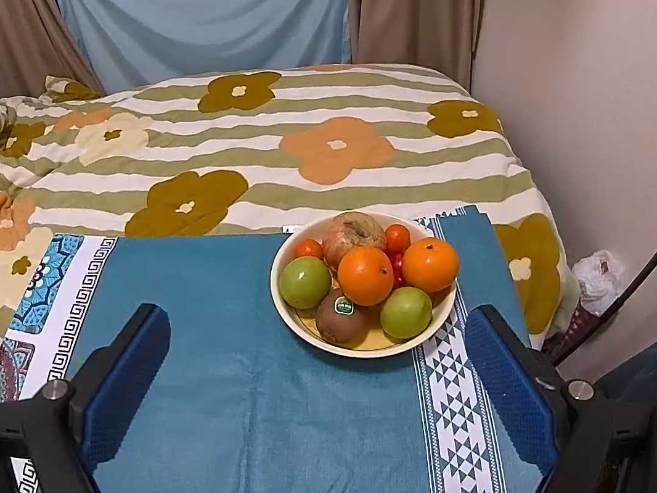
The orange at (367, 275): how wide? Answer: Approx. 5.4 centimetres.
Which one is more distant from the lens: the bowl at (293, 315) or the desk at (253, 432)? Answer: The bowl.
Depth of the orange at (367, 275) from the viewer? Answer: Approx. 34.3 centimetres.
